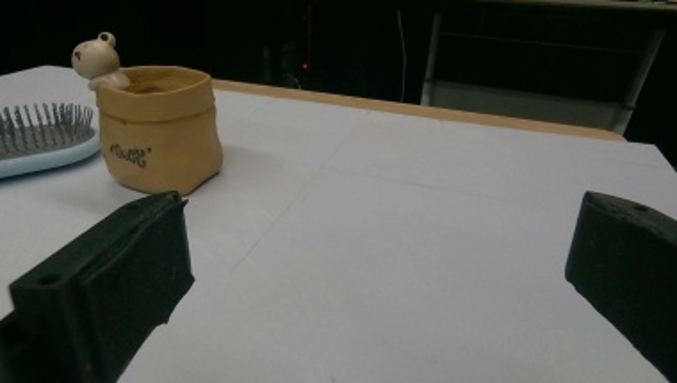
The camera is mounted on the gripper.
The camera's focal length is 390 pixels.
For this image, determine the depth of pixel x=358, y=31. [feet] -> Roughly 5.3 feet.
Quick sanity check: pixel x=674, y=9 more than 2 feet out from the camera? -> Yes.
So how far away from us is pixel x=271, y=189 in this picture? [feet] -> Around 1.0 feet.
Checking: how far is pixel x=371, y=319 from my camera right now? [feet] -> Depth: 0.6 feet.
